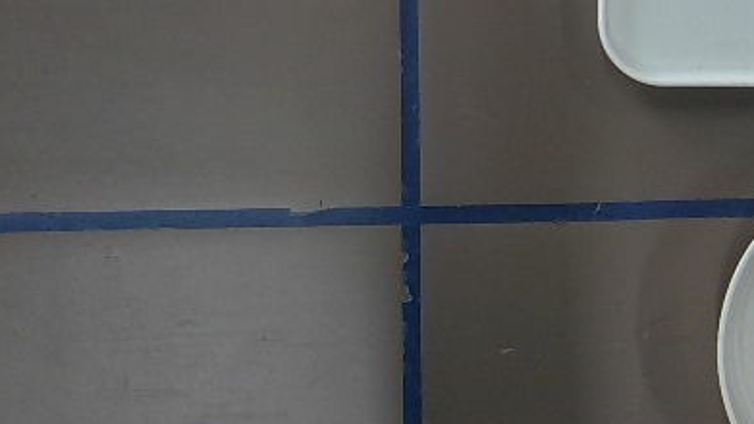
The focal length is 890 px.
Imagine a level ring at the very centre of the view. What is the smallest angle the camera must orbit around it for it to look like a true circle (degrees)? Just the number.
5
